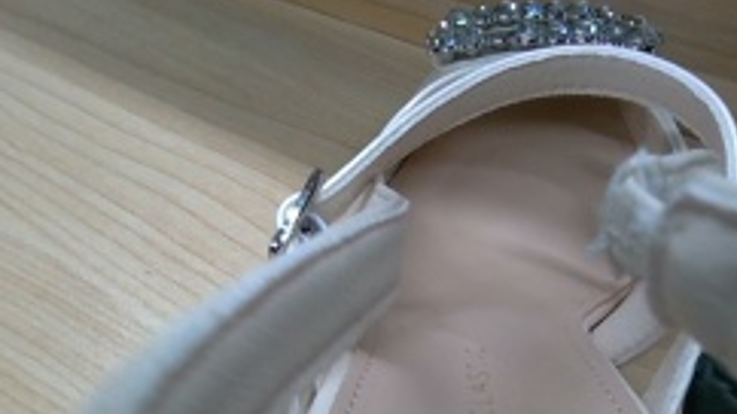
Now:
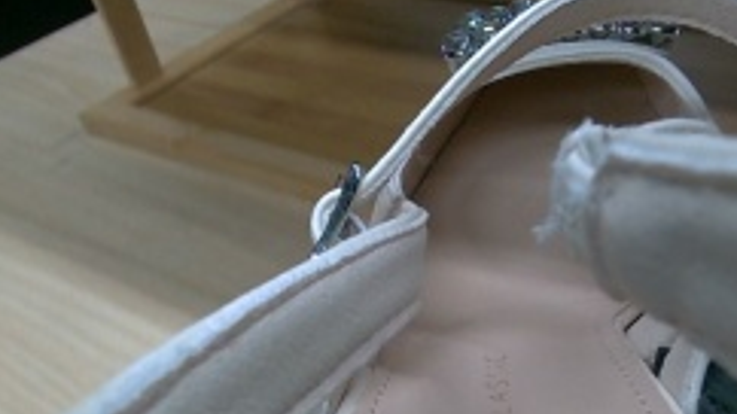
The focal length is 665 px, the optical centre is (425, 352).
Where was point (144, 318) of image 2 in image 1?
[91, 90]
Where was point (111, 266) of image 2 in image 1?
[61, 43]
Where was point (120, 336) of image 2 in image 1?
[63, 104]
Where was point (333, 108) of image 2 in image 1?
out of view
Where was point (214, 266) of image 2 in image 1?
[171, 49]
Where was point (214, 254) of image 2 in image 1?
[172, 38]
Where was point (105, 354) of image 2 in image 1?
[45, 120]
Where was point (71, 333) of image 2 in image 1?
[12, 100]
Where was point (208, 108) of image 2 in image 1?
out of view
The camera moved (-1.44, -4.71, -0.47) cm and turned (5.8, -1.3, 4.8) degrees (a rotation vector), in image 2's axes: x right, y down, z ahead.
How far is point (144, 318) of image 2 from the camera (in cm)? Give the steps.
Same point in image 1: (91, 90)
Lens distortion: small
With the camera's turn undone = (91, 90) rotated by (-5.8, 1.3, -4.8) degrees = (103, 194)
Shift in y = 194 − 318 = -124 px
Pixels from centre = 194 − 352 = -158 px
Depth = (focal length × move down − pixels from centre × move ahead) ÷ shift = (665 × (-4.71) − (-158) × (-0.47)) ÷ (-124) = (-3132.15 − 74.26) ÷ (-124) = -3206.41 ÷ (-124) = 25.9 cm
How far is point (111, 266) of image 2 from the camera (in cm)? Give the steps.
Same point in image 1: (61, 43)
Lens distortion: small
With the camera's turn undone = (61, 43) rotated by (-5.8, 1.3, -4.8) degrees = (73, 153)
Shift in y = 153 − 266 = -113 px
Pixels from centre = 153 − 352 = -199 px
Depth = (focal length × move down − pixels from centre × move ahead) ÷ shift = (665 × (-4.71) − (-199) × (-0.47)) ÷ (-113) = (-3132.15 − 93.53) ÷ (-113) = -3225.68 ÷ (-113) = 28.5 cm
